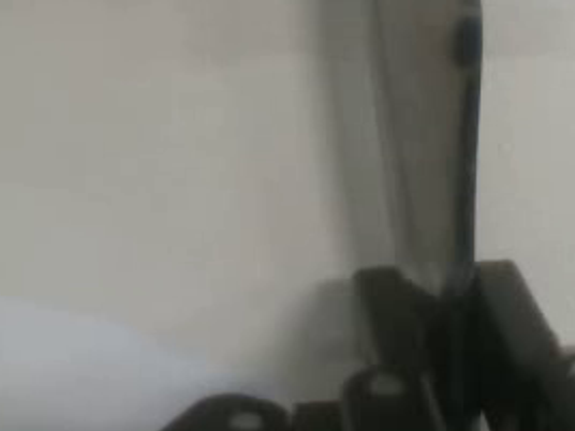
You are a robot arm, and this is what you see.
The picture puts the point at column 376, row 258 at a depth of 21.3cm.
The estimated depth of the point at column 65, row 296 from the camera is 21.4cm.
The estimated distance from the point at column 89, row 376 to the point at column 455, row 391 is 6.6cm.
In this image, the depth of the point at column 312, row 3 is roughly 21.2cm.
